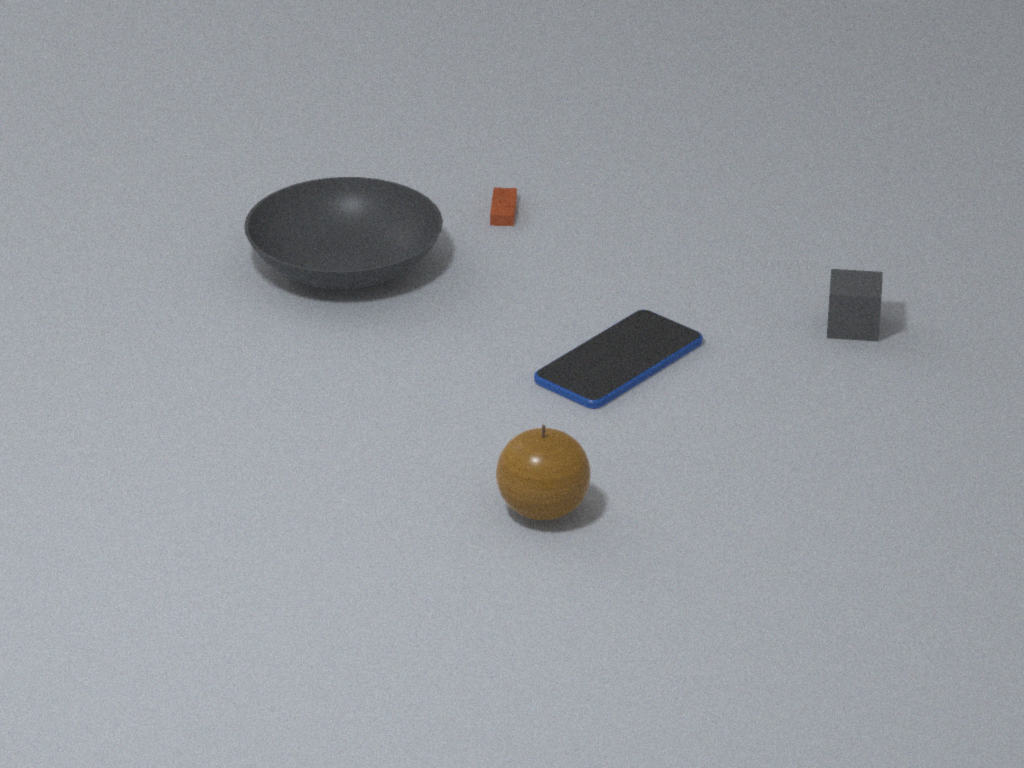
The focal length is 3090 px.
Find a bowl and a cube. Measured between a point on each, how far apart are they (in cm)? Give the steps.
Bowl: at (343, 231), depth ≈ 268.2 cm
Cube: at (854, 305), depth ≈ 252.0 cm
Difference in the image plane ≈ 43.2 cm
Depth difference = 268.2 − 252.0 = 16.2 cm
Straight-line distance = √(difference in the image plane² + depth difference²) = √(43.2² + 16.2²) = 46.1 cm
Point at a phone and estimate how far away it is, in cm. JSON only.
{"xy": [618, 359], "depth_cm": 249.6}
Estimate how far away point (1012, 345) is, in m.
2.530
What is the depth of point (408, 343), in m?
2.533
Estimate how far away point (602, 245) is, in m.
2.674
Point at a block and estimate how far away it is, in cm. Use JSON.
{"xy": [503, 207], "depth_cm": 271.0}
